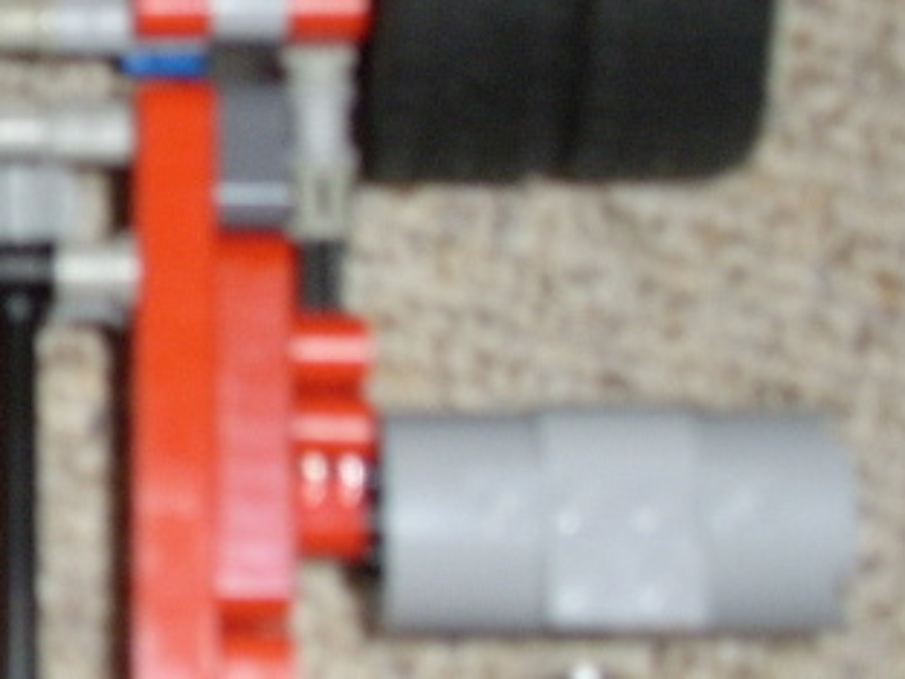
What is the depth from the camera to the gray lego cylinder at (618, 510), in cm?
33.9
